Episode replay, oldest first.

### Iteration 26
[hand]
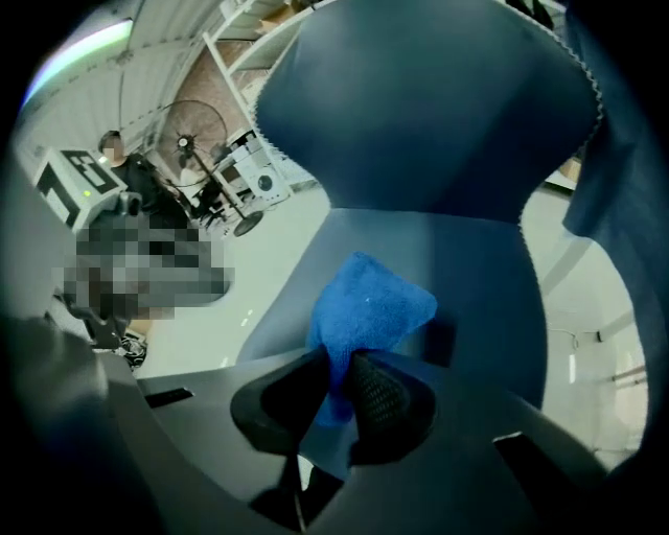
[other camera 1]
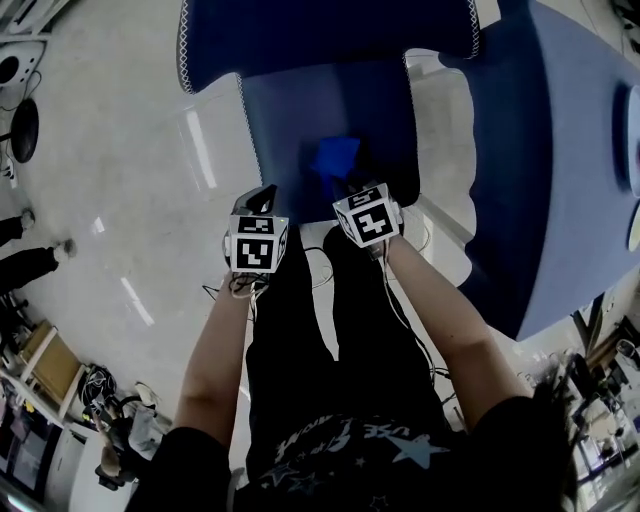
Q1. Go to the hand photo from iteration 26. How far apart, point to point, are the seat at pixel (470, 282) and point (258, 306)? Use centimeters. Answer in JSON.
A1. {"estimate_cm": 95.9}

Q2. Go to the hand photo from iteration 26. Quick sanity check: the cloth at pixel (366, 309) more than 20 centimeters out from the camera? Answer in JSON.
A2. {"estimate": false}


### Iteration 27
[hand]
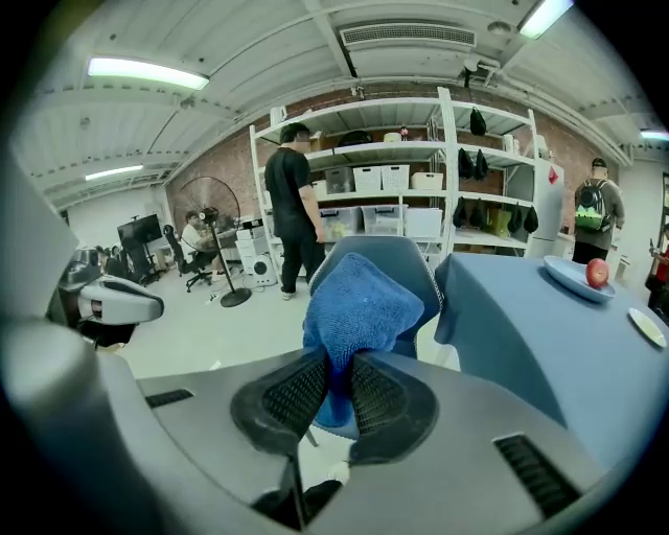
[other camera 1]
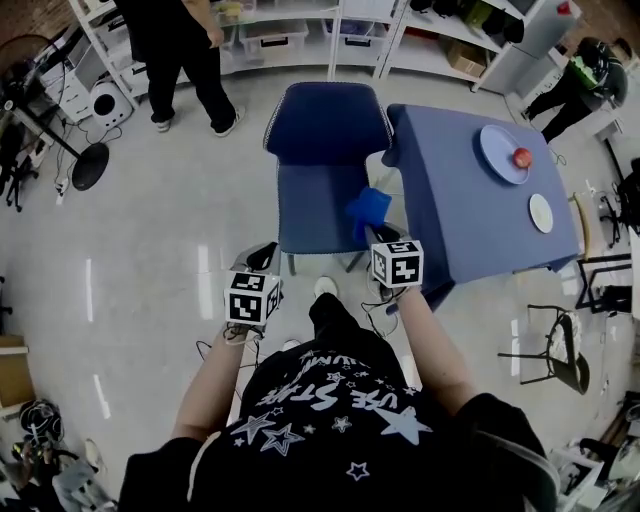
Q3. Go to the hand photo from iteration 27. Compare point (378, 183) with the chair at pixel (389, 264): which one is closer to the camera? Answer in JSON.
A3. {"estimate": "chair at pixel (389, 264)"}

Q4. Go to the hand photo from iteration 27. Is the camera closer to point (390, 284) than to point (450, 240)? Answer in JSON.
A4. {"estimate": true}

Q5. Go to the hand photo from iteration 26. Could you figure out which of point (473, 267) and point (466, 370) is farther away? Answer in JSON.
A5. {"estimate": "point (473, 267)"}

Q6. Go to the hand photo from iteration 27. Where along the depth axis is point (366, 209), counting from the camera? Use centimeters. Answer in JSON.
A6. {"estimate_cm": 138.5}

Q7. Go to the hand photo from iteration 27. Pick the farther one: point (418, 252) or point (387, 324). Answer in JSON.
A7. {"estimate": "point (418, 252)"}

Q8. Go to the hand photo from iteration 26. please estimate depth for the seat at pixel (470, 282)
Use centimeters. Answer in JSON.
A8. {"estimate_cm": 15.3}

